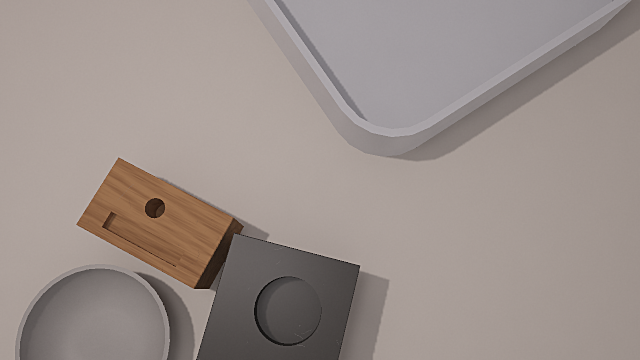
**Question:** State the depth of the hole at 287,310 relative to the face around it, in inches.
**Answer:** 0.5 inches

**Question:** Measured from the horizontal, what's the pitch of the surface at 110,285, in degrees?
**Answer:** 38 deg

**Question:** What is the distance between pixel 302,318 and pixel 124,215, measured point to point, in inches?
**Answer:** 5.2 inches

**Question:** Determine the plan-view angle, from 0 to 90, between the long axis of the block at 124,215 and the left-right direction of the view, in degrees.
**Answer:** 27 deg

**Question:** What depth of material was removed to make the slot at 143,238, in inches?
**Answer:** 0.2 inches

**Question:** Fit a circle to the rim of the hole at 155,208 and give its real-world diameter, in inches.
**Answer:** 0.5 inches

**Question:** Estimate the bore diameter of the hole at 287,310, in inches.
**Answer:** 1.6 inches

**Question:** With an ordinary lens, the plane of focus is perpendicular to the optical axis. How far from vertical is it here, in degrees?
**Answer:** 77 deg

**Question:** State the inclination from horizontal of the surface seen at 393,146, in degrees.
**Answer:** 90 deg

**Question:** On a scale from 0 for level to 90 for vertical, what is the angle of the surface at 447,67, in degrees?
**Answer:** 0 deg

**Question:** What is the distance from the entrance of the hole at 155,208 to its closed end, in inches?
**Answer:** 0.9 inches

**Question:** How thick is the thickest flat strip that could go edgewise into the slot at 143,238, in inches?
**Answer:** 0.4 inches

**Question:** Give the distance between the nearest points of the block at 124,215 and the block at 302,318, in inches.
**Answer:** 0.2 inches

